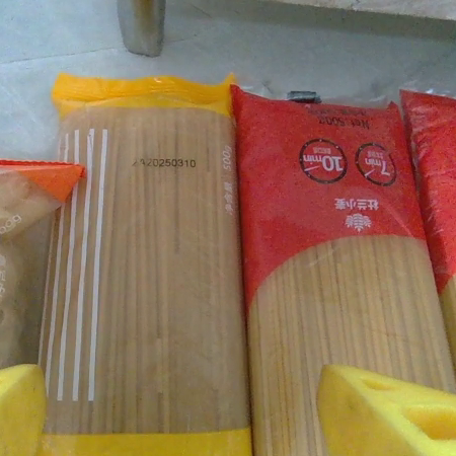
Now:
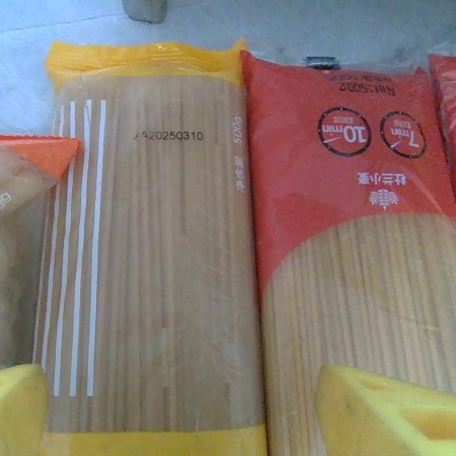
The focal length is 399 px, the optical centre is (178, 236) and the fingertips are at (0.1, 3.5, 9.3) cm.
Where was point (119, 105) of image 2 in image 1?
[119, 134]
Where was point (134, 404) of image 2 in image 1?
[131, 408]
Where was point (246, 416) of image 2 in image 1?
[233, 420]
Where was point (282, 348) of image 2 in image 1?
[266, 357]
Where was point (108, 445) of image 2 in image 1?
[108, 446]
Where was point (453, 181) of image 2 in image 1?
[421, 207]
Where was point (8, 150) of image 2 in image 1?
[19, 175]
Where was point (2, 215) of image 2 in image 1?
[12, 234]
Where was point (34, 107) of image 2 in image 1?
[40, 133]
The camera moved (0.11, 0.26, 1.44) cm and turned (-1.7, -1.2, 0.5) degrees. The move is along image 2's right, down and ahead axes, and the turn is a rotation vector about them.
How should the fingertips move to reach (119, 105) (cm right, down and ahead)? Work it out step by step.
Same point in image 1: (119, 134)
Lens distortion: small
Corrected for the turn = (119, 134) rotated by (1.7, 1.2, -0.5) degrees = (126, 122)
Parallax in y = 122 − 105 = 17 px
Pixels from centre = 122 − 236 = -114 px
Depth = (focal length × move down − pixels from centre × move ahead) / parallax = (399 × 0.26 − (-114) × 1.44) / 17 = (103.74 − (-164.16)) / 17 = 267.9 / 17 = 15.8 cm
Right of the camera = (x − centre x) × depth / focal length = (119 − 178) × 15.8 / 399 = -2.3 cm
Down from the camera = (y − centre y) × depth / focal length = (105 − 236) × 15.8 / 399 = -5.2 cm
Offset = (right, down, depth) − fingertips = (-2.3, -5.2, 15.8) − (0.1, 3.5, 9.3) = (-2.4, -8.7, 6.5) cm
Between the fingers? no
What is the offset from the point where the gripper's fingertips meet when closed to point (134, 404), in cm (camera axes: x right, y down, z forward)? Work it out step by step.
Same point in image 1: (131, 408)
Lens distortion: small
Corrected for the turn = (131, 408) rotated by (1.7, 1.2, -0.5) degrees = (141, 394)
Parallax in y = 394 − 404 = -10 px
Pixels from centre = 394 − 236 = 158 px
Depth = (focal length × move down − pixels from centre × move ahead) / parallax = (399 × 0.26 − 158 × 1.44) / (-10) = (103.74 − 227.52) / (-10) = -123.78 / (-10) = 12.4 cm
Right of the camera = (x − centre x) × depth / focal length = (134 − 178) × 12.4 / 399 = -1.4 cm
Down from the camera = (y − centre y) × depth / focal length = (404 − 236) × 12.4 / 399 = 5.2 cm
Offset = (right, down, depth) − fingertips = (-1.4, 5.2, 12.4) − (0.1, 3.5, 9.3) = (-1.5, 1.7, 3.1) cm
Between the fingers? no
